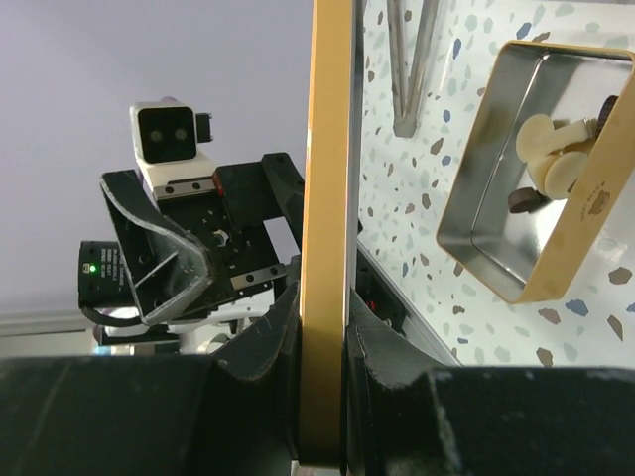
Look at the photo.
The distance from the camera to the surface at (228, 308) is 55.2 cm.
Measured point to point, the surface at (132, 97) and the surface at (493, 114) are 53.9 cm apart.
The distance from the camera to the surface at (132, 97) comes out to 61.2 cm.
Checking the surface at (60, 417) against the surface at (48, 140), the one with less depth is the surface at (60, 417).
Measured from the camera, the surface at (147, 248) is 24.3 cm away.
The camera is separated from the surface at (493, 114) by 34.8 cm.
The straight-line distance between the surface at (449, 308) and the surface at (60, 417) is 45.4 cm.
